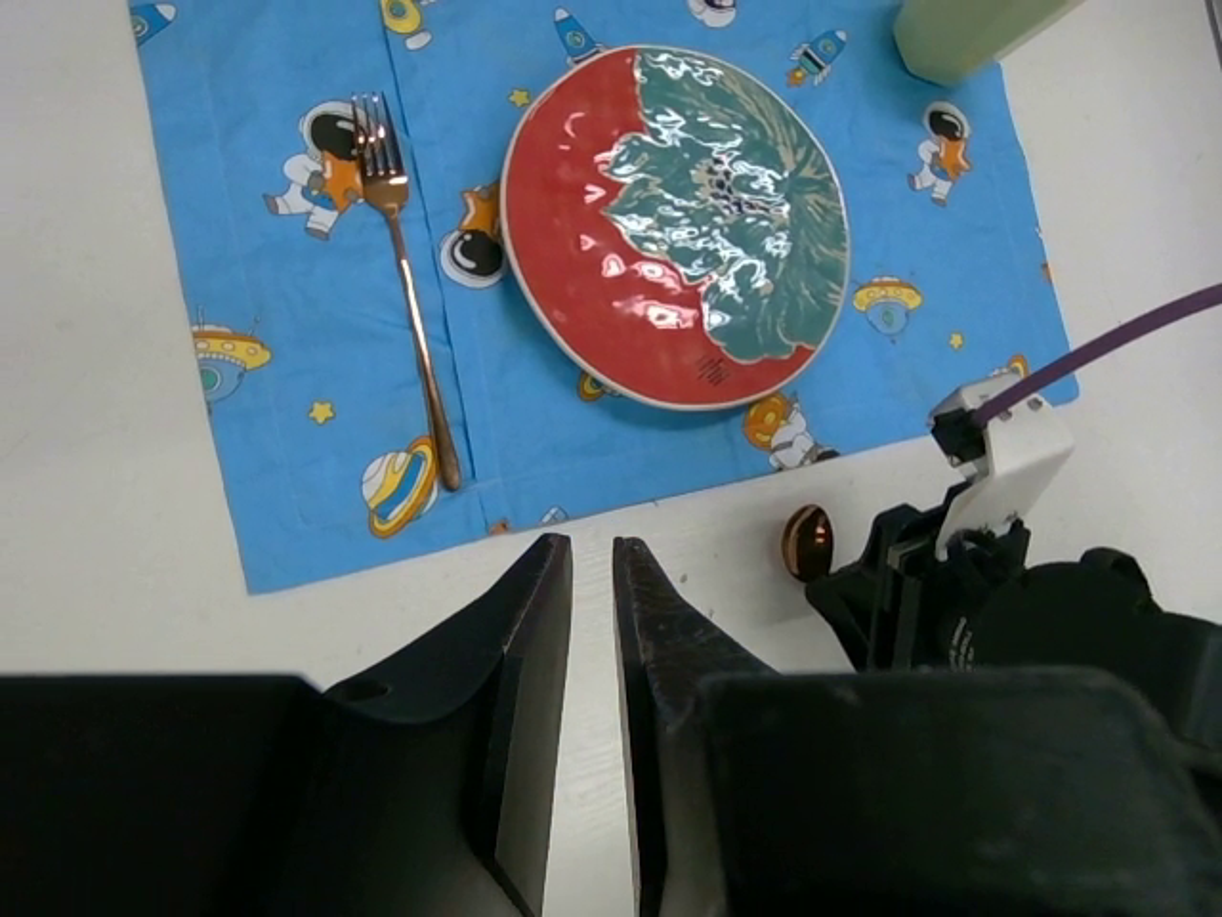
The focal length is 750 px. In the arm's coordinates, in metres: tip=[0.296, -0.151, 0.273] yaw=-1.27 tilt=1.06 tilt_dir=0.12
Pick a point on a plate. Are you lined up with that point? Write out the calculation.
Plate: pixel (676, 228)
Where the gripper would land, going straight down: (462, 566)
Gap right in the image ≈ 0.120 m
Gap up in the image ≈ 0.198 m
Image right, in the arm's axes = (cos(yaw), sin(yaw)) = (cos(-1.27), sin(-1.27)) = (0.296, -0.955)
Image up, in the arm's axes = (-sin(yaw), cos(yaw)) = (0.955, 0.296)
Move = gap right × image right + gap up × image up = 0.120 × (0.296, -0.955) + 0.198 × (0.955, 0.296) = (0.225, -0.056) m
Goal = tip + move = (0.296, -0.151) + (0.225, -0.056) = (0.521, -0.207) m
Distance to move = √(0.225² + (-0.056)²) = 0.232 m
Lined up (within 0.02 m)? 0.232 ≥ 0.02, so no
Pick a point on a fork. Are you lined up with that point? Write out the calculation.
Fork: pixel (384, 176)
Where the gripper would land, going straight down: (462, 566)
Gap right in the image ≈ -0.046 m
Gap up in the image ≈ 0.209 m
Image right, in the arm's axes = (cos(yaw), sin(yaw)) = (cos(-1.27), sin(-1.27)) = (0.296, -0.955)
Image up, in the arm's axes = (-sin(yaw), cos(yaw)) = (0.955, 0.296)
Move = gap right × image right + gap up × image up = -0.046 × (0.296, -0.955) + 0.209 × (0.955, 0.296) = (0.186, 0.106) m
Goal = tip + move = (0.296, -0.151) + (0.186, 0.106) = (0.482, -0.045) m
Distance to move = √(0.186² + 0.106²) = 0.214 m
Lined up (within 0.02 m)? 0.214 ≥ 0.02, so no
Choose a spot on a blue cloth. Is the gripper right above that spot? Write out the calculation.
Blue cloth: pixel (291, 287)
Where the gripper would land, going straight down: (462, 566)
Gap right in the image ≈ -0.091 m
Gap up in the image ≈ 0.143 m
Image right, in the arm's axes = (cos(yaw), sin(yaw)) = (cos(-1.27), sin(-1.27)) = (0.296, -0.955)
Image up, in the arm's axes = (-sin(yaw), cos(yaw)) = (0.955, 0.296)
Move = gap right × image right + gap up × image up = -0.091 × (0.296, -0.955) + 0.143 × (0.955, 0.296) = (0.110, 0.129) m
Goal = tip + move = (0.296, -0.151) + (0.110, 0.129) = (0.406, -0.022) m
Distance to move = √(0.110² + 0.129²) = 0.170 m
Lined up (within 0.02 m)? 0.170 ≥ 0.02, so no
